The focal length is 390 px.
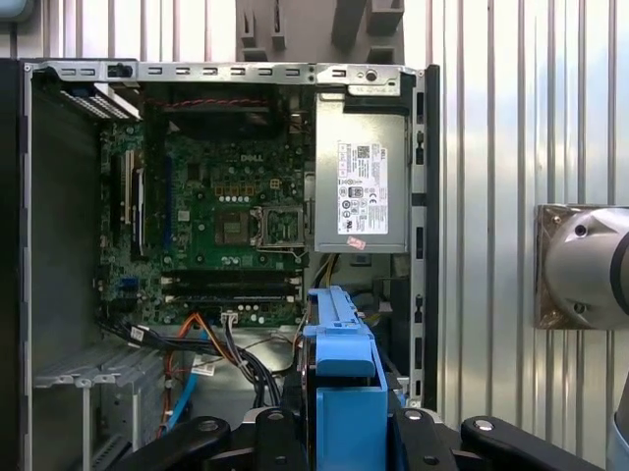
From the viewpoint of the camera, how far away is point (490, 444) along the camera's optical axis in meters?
0.10

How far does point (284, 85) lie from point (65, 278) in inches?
11.39

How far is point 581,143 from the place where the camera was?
49.7cm

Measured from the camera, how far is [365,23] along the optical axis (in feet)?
1.58

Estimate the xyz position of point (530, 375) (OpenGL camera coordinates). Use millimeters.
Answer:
(282, -174, -501)

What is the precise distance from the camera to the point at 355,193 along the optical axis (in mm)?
331

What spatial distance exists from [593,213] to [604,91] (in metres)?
0.17

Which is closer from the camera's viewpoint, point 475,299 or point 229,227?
point 229,227

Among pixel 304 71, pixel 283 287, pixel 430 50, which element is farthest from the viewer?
pixel 430 50

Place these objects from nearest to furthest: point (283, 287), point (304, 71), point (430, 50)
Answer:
1. point (304, 71)
2. point (283, 287)
3. point (430, 50)

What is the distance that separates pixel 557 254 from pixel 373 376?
0.45 m

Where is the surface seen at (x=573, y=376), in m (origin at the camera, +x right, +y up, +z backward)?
(0.340, -0.177, -0.502)

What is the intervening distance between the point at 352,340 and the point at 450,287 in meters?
0.40

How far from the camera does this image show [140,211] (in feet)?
1.30

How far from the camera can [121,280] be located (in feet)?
1.50

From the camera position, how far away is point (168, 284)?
1.485ft

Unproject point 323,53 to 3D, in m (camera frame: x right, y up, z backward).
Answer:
(0.014, 0.233, -0.479)

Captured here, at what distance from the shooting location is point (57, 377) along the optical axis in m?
0.33

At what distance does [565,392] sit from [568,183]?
27.3cm

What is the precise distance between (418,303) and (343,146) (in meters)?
0.14

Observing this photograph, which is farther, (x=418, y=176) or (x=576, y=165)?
(x=576, y=165)

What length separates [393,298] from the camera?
1.130 ft

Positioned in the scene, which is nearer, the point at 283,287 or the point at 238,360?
the point at 238,360
